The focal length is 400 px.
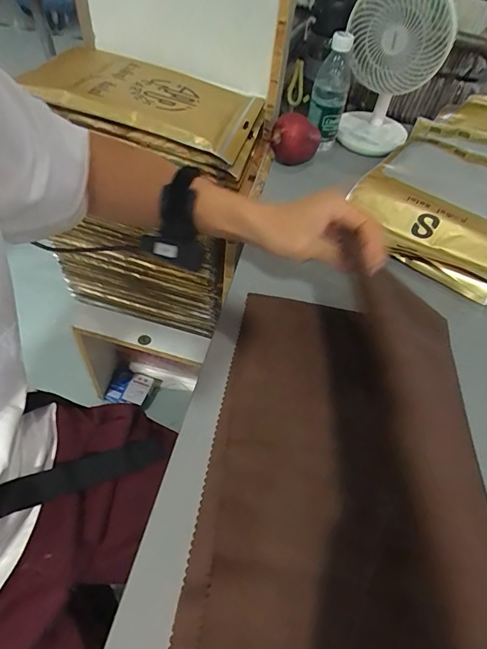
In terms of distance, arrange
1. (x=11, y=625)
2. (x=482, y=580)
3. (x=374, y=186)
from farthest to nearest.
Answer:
1. (x=374, y=186)
2. (x=11, y=625)
3. (x=482, y=580)

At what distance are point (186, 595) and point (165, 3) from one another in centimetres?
81.1

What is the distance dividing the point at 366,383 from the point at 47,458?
0.36 m

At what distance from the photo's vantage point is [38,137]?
0.32 m

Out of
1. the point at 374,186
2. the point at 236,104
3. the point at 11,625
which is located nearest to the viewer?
the point at 11,625

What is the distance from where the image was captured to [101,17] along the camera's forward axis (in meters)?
0.69

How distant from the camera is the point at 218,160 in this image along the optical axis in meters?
0.58

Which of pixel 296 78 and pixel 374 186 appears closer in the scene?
pixel 374 186

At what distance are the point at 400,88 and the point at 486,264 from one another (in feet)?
1.17

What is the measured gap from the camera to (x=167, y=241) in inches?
16.87

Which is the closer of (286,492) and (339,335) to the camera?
(286,492)

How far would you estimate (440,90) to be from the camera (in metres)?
0.95

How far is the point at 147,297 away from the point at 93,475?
18.68 inches

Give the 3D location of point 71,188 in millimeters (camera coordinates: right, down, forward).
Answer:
(-159, -126, 368)

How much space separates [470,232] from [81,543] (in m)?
0.63

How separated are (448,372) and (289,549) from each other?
234 millimetres

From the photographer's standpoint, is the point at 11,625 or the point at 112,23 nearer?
the point at 11,625

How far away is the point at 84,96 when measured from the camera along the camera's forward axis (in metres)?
0.59

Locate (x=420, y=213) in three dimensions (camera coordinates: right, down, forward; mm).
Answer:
(262, -165, 588)

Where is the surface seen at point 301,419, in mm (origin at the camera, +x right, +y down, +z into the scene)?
(59, 96, 402)

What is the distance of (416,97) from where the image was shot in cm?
91.0

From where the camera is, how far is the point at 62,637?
1.362 ft

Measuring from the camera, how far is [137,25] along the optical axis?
27.01 inches
